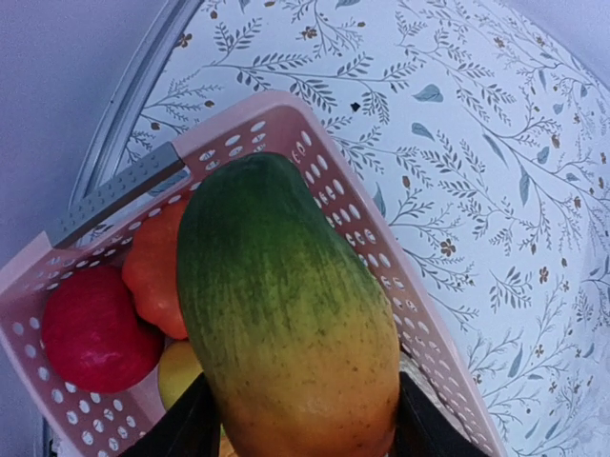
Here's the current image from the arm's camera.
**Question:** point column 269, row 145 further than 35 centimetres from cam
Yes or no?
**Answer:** No

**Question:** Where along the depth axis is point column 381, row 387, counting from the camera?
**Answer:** ~7.4 centimetres

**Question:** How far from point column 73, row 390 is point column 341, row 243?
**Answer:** ~18.1 centimetres

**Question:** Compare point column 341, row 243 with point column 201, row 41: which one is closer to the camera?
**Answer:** Point column 341, row 243

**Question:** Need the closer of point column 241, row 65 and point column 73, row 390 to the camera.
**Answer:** Point column 73, row 390

